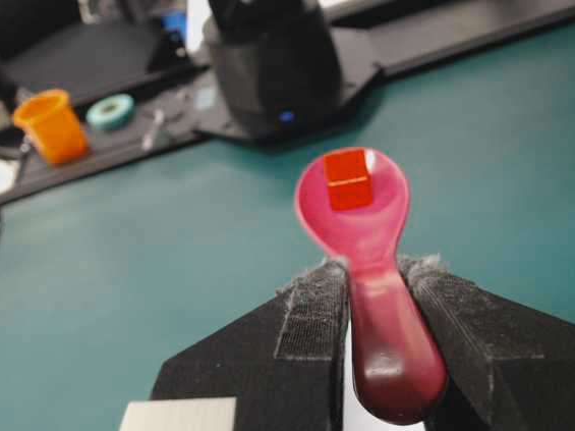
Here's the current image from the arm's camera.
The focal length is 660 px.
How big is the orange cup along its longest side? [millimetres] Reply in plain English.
76 millimeters end to end.
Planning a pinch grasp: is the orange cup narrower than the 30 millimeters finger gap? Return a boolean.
False
